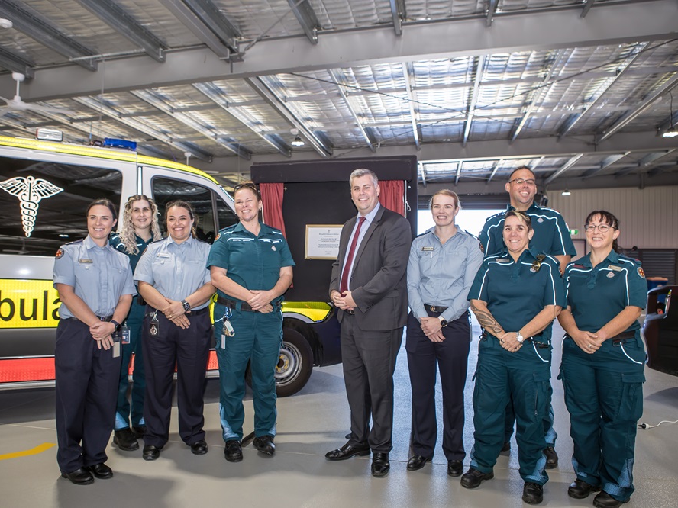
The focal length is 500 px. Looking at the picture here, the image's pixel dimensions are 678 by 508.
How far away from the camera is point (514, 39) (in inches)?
254

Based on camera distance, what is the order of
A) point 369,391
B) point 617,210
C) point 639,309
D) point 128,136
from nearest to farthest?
point 639,309
point 369,391
point 128,136
point 617,210

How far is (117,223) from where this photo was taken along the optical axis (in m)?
4.01

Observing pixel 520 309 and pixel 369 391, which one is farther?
pixel 369 391

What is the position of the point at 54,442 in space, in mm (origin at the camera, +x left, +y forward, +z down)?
(2050, 3594, 1362)

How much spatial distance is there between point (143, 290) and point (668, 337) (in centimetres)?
467

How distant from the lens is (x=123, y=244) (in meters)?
3.49

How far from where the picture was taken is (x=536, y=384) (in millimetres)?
2795

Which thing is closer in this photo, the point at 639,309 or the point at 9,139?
the point at 639,309

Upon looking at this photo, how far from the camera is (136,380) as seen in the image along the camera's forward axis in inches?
142

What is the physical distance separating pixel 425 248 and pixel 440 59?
4879mm

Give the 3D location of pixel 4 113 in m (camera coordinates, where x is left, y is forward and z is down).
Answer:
(6.97, 10.36, -2.93)

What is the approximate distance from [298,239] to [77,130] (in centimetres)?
951

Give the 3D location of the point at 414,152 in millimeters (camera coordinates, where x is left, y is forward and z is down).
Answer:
(-1979, 13350, -2667)

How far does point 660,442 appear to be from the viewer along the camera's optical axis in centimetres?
381

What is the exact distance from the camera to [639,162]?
17.0 m

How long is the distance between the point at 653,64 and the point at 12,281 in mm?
9507

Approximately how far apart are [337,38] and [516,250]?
16.5 feet

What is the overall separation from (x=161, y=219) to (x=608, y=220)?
11.1ft

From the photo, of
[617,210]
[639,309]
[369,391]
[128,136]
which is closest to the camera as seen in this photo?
[639,309]

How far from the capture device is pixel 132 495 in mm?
2785

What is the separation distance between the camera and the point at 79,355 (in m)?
2.85
